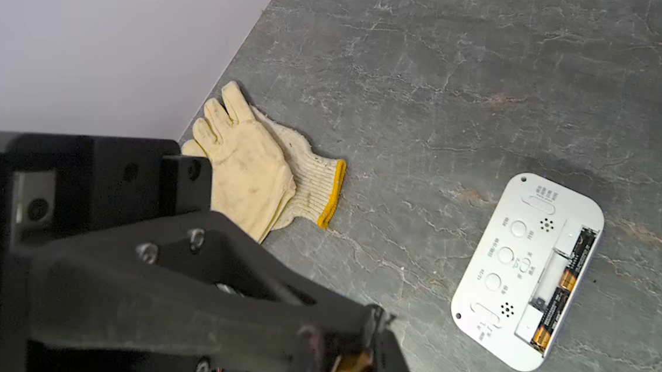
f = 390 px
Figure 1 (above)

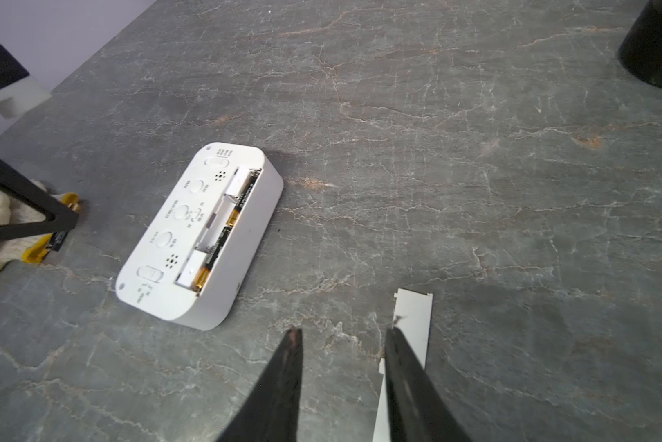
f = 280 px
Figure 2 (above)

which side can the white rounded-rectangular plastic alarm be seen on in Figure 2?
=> left
